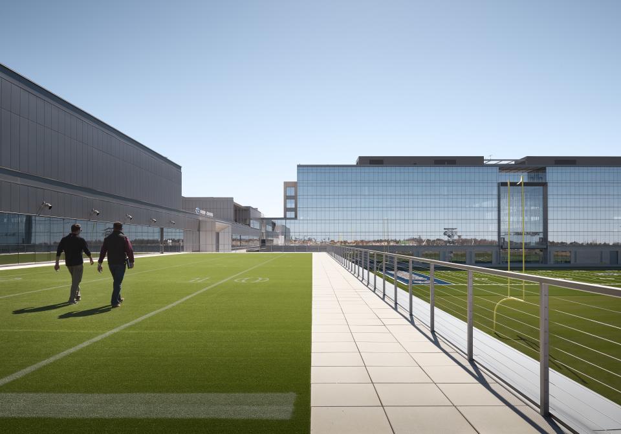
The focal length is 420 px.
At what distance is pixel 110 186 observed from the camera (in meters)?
45.1

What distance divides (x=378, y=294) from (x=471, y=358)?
7.08m

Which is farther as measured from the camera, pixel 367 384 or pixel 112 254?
pixel 112 254

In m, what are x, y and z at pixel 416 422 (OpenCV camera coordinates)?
(0.95, 1.83, 3.72)

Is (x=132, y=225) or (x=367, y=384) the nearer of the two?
(x=367, y=384)

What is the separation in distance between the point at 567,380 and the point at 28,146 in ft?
122

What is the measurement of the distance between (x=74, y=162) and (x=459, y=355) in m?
40.7

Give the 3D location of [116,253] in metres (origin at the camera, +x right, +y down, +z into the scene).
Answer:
(-4.65, 0.88, 9.98)

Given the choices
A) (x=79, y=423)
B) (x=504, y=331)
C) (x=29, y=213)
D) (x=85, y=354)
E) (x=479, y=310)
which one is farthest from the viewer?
(x=29, y=213)

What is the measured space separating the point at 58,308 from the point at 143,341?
174 inches

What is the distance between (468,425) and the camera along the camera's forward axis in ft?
12.0

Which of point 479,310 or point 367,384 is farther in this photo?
point 479,310

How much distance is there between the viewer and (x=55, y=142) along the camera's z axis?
3547 centimetres

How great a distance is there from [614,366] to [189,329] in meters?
10.4

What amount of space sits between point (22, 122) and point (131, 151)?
18.2 m

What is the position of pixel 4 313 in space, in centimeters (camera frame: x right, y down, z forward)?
(-662, 209, 900)

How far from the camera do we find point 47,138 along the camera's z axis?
34438 mm

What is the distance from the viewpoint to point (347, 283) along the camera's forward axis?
52.1 feet

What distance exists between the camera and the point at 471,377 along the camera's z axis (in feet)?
16.1

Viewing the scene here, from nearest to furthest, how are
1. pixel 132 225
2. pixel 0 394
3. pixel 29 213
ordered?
pixel 0 394, pixel 29 213, pixel 132 225

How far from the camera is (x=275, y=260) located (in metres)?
36.4

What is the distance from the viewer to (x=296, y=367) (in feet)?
17.3

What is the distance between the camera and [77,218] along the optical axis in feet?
111
